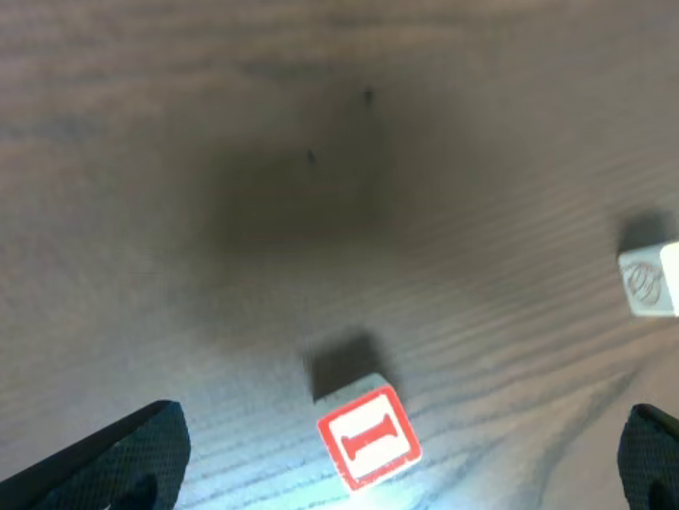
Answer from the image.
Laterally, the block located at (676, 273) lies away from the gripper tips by 11.5 cm to the right.
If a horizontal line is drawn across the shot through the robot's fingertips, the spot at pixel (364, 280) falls above it.
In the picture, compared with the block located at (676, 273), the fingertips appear lower.
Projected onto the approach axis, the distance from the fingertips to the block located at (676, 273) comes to 10.2 cm.
